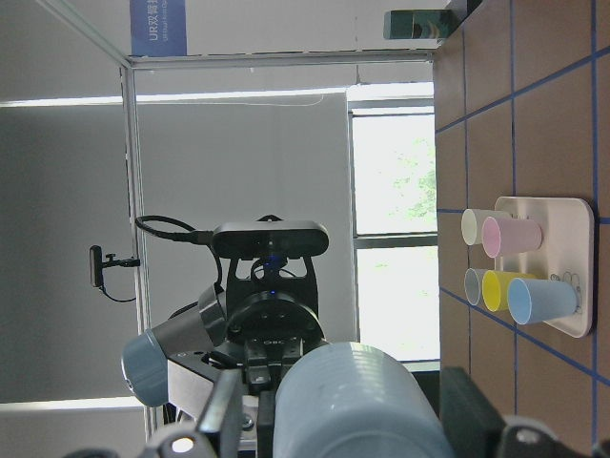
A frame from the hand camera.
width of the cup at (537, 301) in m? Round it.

approx. 0.06 metres

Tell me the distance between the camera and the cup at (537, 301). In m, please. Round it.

approx. 0.68 metres

